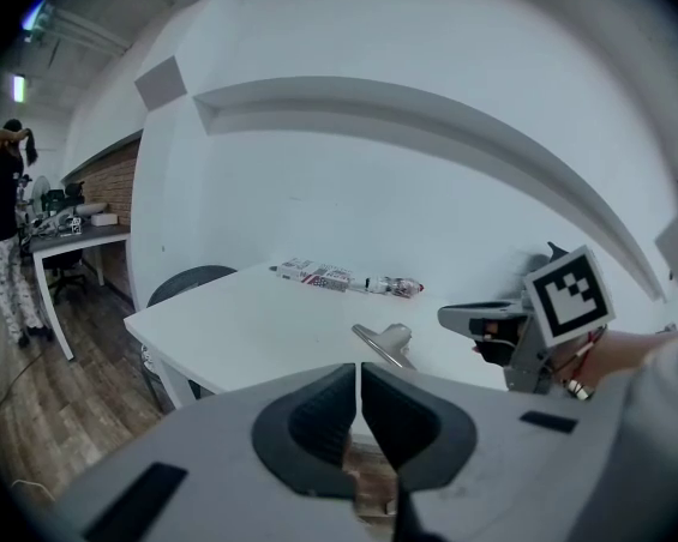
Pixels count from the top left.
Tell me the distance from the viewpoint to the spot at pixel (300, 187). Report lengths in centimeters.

70.5 centimeters

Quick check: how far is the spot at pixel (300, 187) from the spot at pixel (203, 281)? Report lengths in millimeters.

649 millimeters

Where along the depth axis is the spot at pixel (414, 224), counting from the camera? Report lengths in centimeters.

66.4 centimeters

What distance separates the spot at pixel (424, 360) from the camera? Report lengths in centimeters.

32.4 centimeters

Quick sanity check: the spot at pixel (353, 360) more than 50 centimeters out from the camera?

no

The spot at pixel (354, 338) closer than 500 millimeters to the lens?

yes

